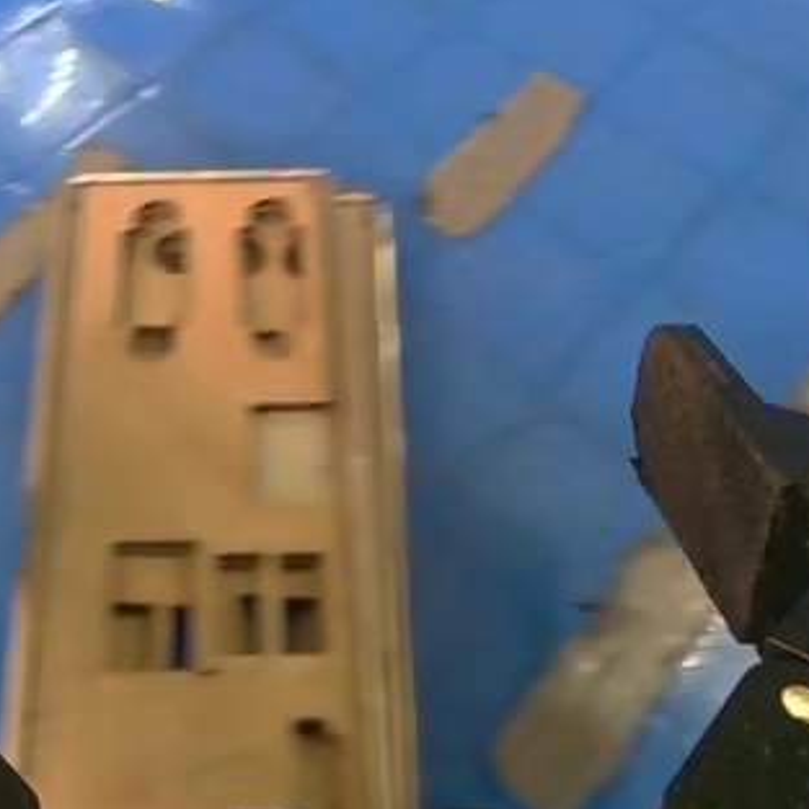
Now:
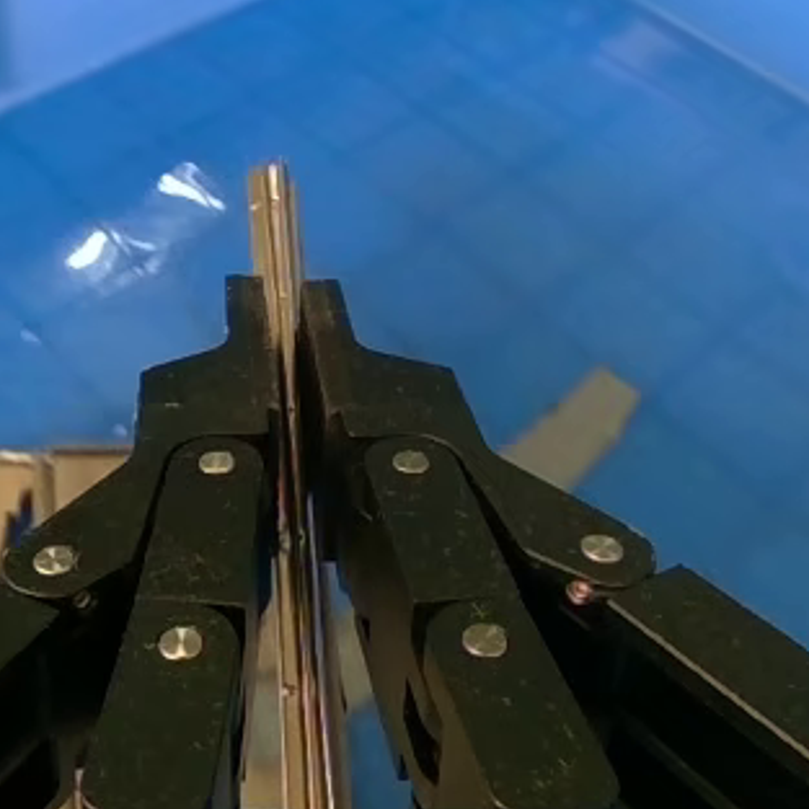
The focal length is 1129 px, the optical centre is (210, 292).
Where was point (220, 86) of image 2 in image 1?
out of view
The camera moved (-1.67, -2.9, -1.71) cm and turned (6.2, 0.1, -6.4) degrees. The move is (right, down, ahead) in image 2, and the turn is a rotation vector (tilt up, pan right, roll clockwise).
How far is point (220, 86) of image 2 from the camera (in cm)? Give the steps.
Match in image 1: out of view, so can't triangulate
Depth ≈ 30.7 cm
